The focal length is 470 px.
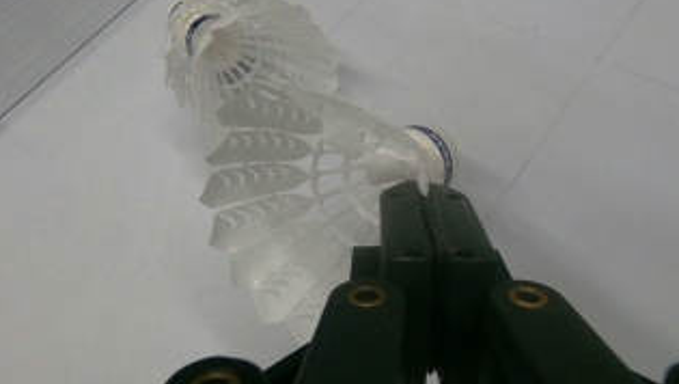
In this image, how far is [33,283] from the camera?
0.704 ft

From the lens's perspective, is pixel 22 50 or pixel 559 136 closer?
pixel 559 136

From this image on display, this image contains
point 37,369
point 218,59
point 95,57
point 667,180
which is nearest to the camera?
point 667,180

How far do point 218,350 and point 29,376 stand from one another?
0.263 ft

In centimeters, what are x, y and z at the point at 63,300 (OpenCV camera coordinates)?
(-11.6, 4.6, 20.6)

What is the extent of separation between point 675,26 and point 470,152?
108 mm

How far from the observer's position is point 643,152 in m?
0.171

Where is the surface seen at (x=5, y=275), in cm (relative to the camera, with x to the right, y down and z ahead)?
(-14.9, 3.8, 22.1)

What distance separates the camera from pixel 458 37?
0.221m

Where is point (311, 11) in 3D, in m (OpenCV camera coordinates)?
(-0.014, -0.096, 0.255)

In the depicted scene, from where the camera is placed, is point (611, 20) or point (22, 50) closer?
point (611, 20)

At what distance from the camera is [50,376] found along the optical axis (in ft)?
0.623

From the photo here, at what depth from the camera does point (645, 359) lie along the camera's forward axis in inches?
5.42

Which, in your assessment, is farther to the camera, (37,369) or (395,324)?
(37,369)

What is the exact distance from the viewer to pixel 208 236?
0.664 feet

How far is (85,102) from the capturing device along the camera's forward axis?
265 millimetres

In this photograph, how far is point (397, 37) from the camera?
9.08 inches

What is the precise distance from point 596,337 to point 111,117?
0.253 m

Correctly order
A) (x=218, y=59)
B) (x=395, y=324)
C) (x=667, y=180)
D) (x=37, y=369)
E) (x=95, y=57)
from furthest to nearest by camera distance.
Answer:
(x=95, y=57) > (x=218, y=59) > (x=37, y=369) > (x=667, y=180) > (x=395, y=324)

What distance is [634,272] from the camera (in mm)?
151

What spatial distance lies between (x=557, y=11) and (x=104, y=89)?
0.236 metres

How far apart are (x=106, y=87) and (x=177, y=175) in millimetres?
83
